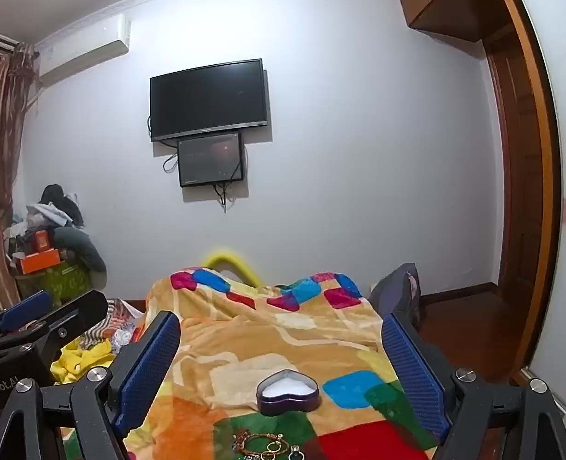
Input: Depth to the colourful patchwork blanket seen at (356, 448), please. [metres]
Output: 0.29
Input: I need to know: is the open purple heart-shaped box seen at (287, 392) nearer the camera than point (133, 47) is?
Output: Yes.
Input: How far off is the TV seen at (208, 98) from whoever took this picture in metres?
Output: 1.54
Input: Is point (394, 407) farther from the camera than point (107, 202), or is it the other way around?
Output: point (107, 202)
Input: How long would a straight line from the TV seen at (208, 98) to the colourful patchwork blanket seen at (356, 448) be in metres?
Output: 1.74
